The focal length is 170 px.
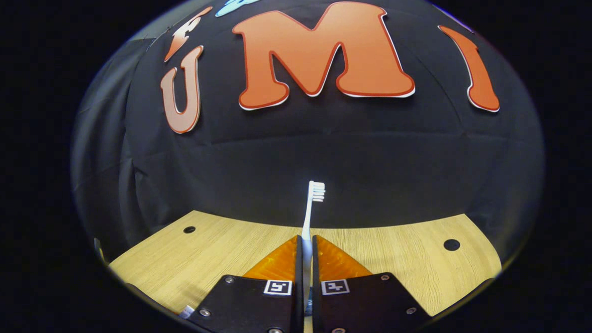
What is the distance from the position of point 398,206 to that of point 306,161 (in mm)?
265

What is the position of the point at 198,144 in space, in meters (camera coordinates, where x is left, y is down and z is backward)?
(0.291, -0.081, -0.434)

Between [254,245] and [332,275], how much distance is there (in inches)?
15.51

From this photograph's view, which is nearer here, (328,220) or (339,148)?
(339,148)

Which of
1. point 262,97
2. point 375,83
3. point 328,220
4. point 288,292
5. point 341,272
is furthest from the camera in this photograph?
point 328,220

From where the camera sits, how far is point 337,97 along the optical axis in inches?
11.16

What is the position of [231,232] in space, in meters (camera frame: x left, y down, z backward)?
(0.208, 0.236, -0.464)

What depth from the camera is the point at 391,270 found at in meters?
0.226

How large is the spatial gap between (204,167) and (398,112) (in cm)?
53.7

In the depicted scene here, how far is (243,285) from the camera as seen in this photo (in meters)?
0.058

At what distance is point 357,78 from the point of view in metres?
0.253

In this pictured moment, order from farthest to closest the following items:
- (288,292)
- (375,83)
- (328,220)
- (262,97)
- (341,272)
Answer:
1. (328,220)
2. (262,97)
3. (375,83)
4. (341,272)
5. (288,292)

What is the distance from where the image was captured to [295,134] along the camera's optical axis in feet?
1.126

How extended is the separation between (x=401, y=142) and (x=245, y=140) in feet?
1.133

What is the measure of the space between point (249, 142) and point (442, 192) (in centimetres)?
51.0

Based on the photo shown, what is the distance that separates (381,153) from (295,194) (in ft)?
0.763

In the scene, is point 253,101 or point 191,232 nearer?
point 253,101

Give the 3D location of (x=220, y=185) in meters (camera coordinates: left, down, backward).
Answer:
(0.236, 0.064, -0.480)

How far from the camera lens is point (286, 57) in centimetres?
26.4

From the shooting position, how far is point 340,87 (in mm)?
270

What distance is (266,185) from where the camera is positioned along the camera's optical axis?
427 mm

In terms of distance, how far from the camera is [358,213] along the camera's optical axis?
1.271 ft
